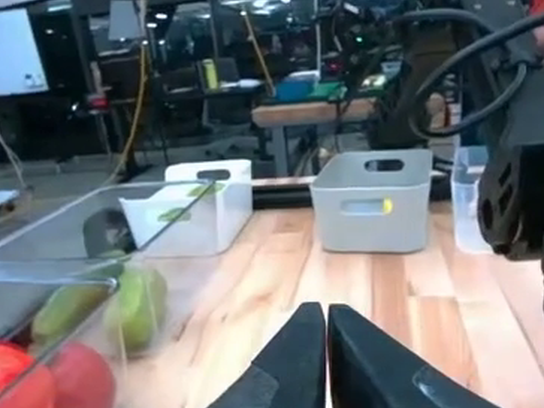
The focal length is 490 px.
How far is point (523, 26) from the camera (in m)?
0.275
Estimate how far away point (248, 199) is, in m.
0.742
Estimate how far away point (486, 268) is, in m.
0.510
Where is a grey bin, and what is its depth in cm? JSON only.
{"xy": [350, 193], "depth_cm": 53.6}
